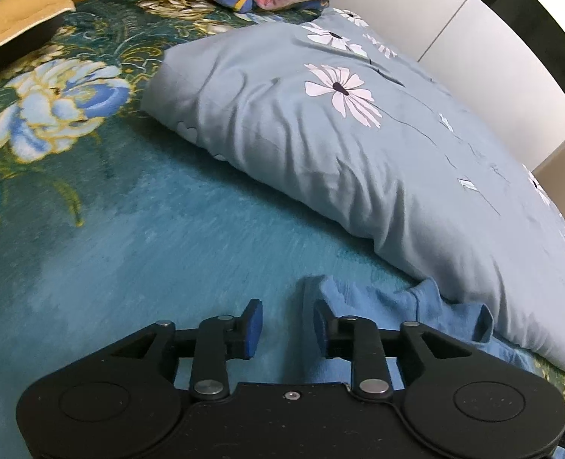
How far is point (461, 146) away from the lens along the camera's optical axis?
469mm

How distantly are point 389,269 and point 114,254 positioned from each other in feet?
0.795

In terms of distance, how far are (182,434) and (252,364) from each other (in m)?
0.135

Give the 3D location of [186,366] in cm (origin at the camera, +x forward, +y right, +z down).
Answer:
(14.5, -5.7, 8.0)

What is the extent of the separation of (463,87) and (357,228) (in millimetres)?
1489

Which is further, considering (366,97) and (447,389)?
(366,97)

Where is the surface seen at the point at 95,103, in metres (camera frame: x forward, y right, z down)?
(0.234, -0.203, -0.137)

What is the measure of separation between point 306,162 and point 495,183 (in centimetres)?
48.5

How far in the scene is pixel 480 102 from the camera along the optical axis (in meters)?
1.155

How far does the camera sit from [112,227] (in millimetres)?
180

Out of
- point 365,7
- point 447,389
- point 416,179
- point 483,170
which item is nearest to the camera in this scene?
point 447,389

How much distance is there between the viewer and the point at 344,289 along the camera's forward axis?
0.713 ft

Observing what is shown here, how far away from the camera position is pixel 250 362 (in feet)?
0.555

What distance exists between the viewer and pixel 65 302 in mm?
138

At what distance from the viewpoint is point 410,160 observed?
283mm

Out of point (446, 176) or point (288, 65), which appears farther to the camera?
point (446, 176)

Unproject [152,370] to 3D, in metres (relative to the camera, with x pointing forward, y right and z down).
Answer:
(0.062, -0.035, 0.037)

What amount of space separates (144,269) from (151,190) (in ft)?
0.226

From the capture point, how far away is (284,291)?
0.209 m

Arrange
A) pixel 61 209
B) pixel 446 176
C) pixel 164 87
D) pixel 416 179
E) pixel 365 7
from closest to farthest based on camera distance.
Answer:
pixel 61 209 < pixel 164 87 < pixel 416 179 < pixel 446 176 < pixel 365 7

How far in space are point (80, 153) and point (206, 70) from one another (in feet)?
0.437

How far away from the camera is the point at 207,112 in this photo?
200 mm

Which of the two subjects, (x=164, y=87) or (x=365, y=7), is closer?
(x=164, y=87)
